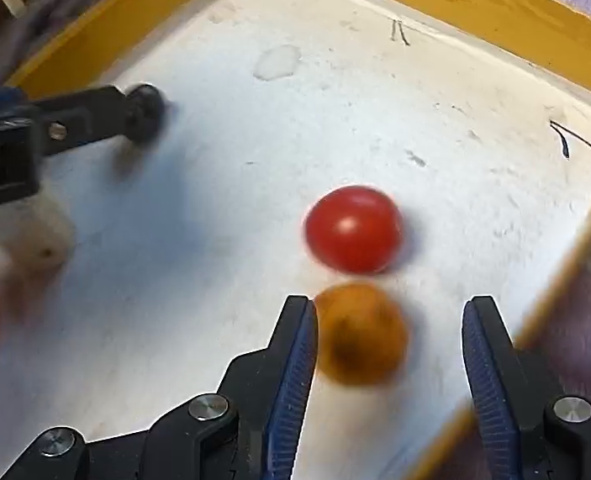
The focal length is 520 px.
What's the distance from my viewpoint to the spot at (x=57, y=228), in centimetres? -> 19.9 centimetres from the camera.
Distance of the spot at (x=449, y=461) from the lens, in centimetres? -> About 14.1 centimetres.
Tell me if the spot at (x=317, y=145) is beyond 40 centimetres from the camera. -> No
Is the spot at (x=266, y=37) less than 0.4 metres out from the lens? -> Yes
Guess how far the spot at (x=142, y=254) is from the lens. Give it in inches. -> About 7.9 inches.
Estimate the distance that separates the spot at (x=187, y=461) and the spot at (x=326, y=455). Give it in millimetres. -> The distance is about 93 millimetres.
